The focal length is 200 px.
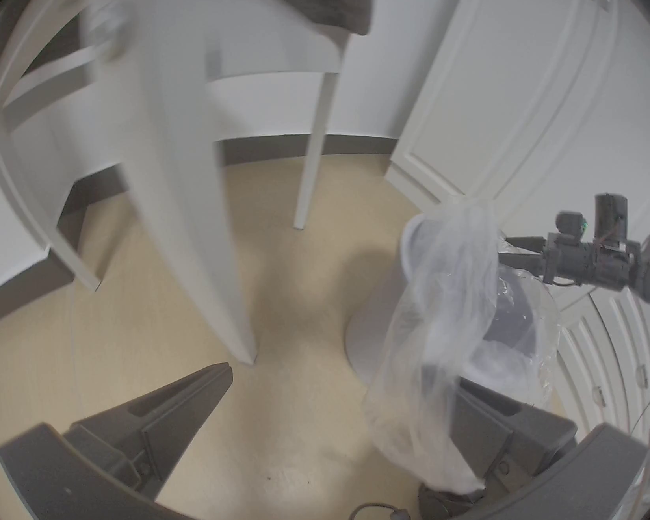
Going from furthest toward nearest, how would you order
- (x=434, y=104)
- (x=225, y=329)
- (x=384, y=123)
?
1. (x=384, y=123)
2. (x=434, y=104)
3. (x=225, y=329)

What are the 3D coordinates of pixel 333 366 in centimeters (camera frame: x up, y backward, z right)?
(-18.6, -33.2, 1.5)

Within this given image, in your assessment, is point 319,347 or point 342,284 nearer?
point 319,347

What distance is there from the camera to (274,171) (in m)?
0.652

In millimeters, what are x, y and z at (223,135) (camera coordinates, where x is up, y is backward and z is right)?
(388, -535, -311)

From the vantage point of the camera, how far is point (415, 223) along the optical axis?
223mm

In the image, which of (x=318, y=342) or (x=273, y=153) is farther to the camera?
(x=273, y=153)

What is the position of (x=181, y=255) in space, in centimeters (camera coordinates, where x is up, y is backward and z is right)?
(0.2, -8.1, -6.5)

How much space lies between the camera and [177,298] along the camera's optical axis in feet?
1.076

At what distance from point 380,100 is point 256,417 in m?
1.097

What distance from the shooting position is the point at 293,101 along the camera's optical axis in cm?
56.9

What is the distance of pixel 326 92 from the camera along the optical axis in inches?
10.73

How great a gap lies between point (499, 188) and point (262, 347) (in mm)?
735

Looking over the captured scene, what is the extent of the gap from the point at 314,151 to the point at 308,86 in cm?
41.3

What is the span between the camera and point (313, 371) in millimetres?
319

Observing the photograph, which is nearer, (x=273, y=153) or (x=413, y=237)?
(x=413, y=237)

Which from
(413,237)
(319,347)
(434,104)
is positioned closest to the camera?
(413,237)

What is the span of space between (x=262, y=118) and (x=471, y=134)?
65.2 cm

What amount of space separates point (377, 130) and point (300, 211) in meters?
0.711

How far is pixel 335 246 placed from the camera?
510mm

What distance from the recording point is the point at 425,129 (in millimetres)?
597

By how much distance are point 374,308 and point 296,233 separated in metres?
0.307

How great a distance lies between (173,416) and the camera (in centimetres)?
4.6
